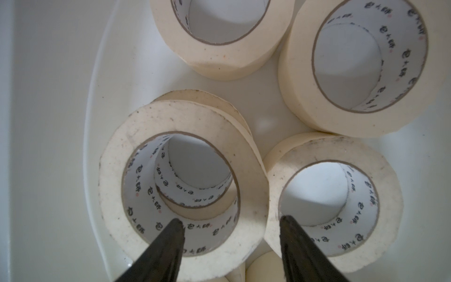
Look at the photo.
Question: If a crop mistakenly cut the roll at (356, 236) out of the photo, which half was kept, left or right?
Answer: left

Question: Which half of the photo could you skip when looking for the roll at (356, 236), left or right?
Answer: left

